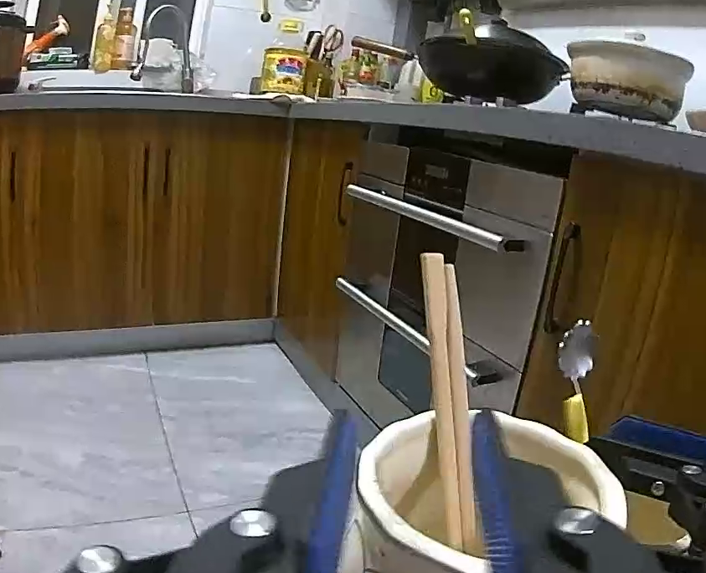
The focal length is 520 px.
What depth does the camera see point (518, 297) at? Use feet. ~2.4 feet.
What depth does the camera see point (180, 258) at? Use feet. ~4.9 feet.
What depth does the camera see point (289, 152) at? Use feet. ~5.1 feet.
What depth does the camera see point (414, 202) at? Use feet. ~3.1 feet.
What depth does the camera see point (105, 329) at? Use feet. ~4.8 feet.
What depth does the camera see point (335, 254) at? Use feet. ~4.2 feet.
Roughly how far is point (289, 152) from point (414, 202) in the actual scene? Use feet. ~2.3 feet.
